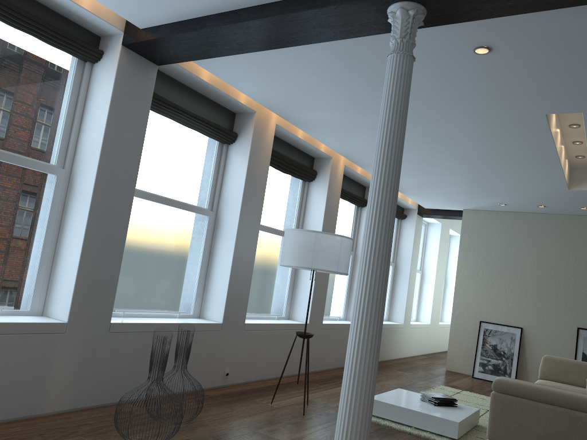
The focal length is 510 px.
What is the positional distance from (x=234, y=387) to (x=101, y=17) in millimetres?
3807

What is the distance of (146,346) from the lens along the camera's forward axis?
14.8 ft

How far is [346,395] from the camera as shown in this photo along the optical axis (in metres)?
2.69

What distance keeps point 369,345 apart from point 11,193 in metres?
2.83

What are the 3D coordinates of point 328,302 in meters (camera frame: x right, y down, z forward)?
(0.56, 1.31, 8.06)

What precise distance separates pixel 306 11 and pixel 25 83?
2.21 m

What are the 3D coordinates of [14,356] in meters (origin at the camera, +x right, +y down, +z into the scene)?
(-1.92, 0.94, 3.50)

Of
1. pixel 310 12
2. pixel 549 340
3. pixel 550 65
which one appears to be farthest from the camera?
pixel 549 340

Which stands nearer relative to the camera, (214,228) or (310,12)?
(310,12)

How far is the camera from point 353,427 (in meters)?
2.65

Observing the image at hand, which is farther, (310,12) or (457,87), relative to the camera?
(457,87)

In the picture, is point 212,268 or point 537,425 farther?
point 212,268

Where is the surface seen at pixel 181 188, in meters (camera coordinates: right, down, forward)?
(-1.16, -0.33, 5.25)

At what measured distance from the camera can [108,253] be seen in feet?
13.4

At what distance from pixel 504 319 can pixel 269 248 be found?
4.81m

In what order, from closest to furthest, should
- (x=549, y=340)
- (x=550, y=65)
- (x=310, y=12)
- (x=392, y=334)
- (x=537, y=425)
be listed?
1. (x=310, y=12)
2. (x=550, y=65)
3. (x=537, y=425)
4. (x=549, y=340)
5. (x=392, y=334)

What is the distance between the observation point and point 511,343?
8.70 meters

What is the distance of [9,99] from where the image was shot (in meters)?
3.73

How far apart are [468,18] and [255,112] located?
119 inches

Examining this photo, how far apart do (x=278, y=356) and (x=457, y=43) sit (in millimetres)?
4261

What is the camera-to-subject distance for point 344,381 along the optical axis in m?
2.73

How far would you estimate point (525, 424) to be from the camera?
3.91 m

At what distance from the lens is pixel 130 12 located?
3736 mm
